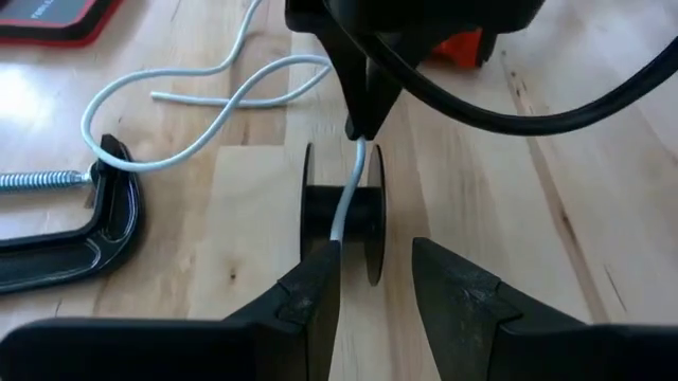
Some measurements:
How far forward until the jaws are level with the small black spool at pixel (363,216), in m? Approximately 0.049 meters.
